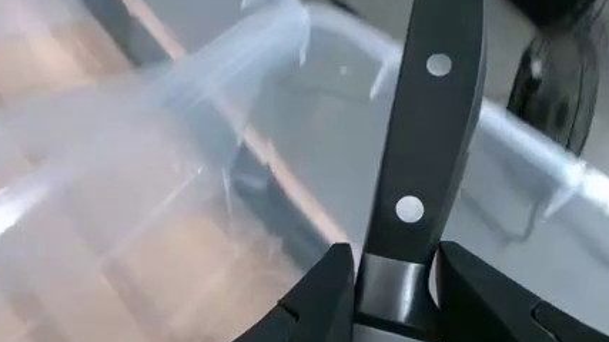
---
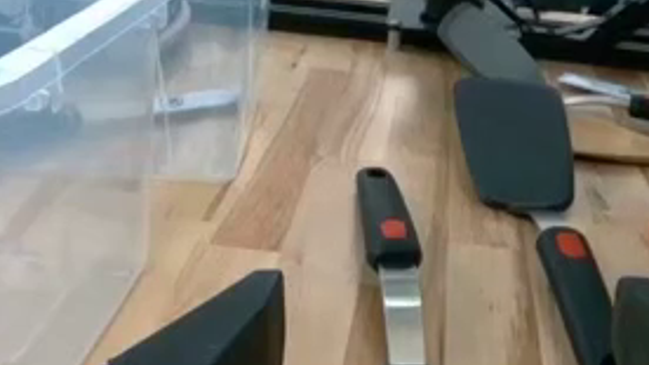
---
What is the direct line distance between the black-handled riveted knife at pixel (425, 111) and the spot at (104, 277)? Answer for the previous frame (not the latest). 9.5 inches
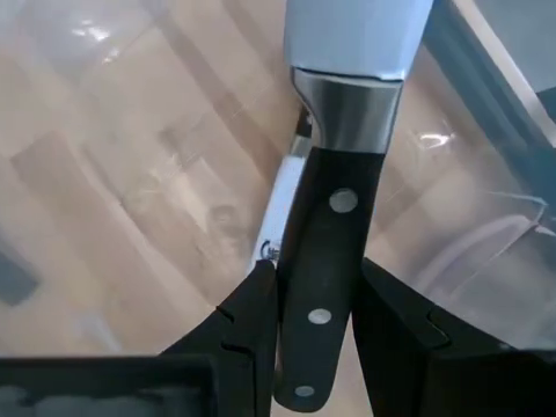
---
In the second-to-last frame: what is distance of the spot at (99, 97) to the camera 11.8 inches
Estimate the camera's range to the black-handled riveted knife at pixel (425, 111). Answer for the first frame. 4.3 inches
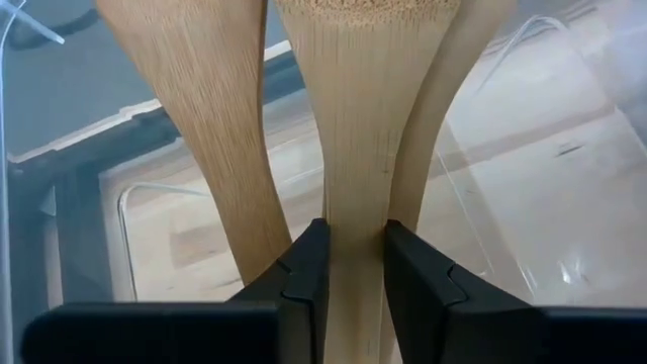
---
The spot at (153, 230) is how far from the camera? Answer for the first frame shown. 12.2 inches
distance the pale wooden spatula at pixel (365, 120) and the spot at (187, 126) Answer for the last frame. 2.2 inches
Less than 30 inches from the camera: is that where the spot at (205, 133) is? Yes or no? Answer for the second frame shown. Yes
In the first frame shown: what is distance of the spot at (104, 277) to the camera 11.2 inches
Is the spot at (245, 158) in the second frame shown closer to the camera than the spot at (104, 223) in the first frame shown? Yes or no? No
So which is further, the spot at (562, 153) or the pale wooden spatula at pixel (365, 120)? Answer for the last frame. The spot at (562, 153)
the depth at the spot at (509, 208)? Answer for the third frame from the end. 18.2 inches
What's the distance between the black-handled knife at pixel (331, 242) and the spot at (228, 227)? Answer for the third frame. 7.3 inches
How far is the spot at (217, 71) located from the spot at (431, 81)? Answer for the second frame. 10.3 inches
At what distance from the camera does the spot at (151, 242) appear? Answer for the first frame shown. 12.0 inches
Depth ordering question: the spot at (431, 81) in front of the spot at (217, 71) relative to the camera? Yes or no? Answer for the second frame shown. No
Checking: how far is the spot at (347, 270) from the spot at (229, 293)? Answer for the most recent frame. 5.4 inches
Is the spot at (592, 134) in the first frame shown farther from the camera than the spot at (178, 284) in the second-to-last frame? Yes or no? Yes
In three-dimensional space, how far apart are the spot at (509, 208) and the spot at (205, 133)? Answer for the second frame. 7.5 inches
